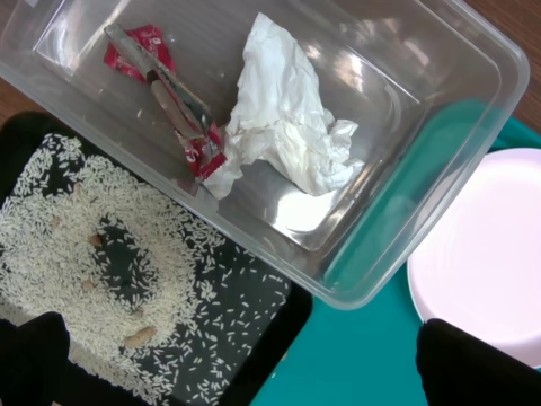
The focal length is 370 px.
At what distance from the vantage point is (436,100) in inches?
12.26

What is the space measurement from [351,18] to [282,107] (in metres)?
0.10

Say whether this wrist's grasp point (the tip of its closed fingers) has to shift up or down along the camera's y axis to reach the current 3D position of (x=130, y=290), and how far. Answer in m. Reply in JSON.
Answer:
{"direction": "down", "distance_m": 0.041}

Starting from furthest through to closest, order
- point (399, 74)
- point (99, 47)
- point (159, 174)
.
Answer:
point (399, 74) → point (99, 47) → point (159, 174)

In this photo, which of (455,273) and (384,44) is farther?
(455,273)

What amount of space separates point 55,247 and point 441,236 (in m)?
0.33

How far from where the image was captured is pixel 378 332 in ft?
1.09

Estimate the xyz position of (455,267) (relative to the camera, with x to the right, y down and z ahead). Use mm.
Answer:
(161, 56, 329)

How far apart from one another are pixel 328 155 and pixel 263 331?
0.534 feet

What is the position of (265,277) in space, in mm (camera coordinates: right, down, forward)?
(-5, 65, 318)

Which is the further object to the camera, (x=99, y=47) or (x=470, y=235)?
(x=470, y=235)

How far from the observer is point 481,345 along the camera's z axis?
0.08 meters

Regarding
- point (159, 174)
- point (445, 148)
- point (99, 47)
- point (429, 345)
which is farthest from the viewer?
point (99, 47)

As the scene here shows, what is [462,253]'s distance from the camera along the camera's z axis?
0.33 m

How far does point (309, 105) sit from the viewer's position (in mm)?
265

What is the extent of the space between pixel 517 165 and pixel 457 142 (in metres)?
0.12

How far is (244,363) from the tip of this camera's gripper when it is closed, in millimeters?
252

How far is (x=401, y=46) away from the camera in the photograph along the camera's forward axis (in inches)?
11.68

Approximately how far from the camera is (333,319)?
32.7 cm

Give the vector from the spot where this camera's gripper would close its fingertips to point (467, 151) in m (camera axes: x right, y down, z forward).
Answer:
(0.124, -0.064, 0.130)

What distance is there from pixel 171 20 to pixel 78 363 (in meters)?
0.30

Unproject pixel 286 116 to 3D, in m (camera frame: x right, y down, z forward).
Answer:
(0.011, -0.061, 0.263)

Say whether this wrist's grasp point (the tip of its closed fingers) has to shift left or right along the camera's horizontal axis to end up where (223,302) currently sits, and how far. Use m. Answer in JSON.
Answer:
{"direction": "left", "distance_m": 0.033}

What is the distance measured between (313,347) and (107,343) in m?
0.18

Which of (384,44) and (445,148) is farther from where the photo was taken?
(384,44)

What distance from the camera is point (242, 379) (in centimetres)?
32.2

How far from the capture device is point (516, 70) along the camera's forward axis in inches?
8.61
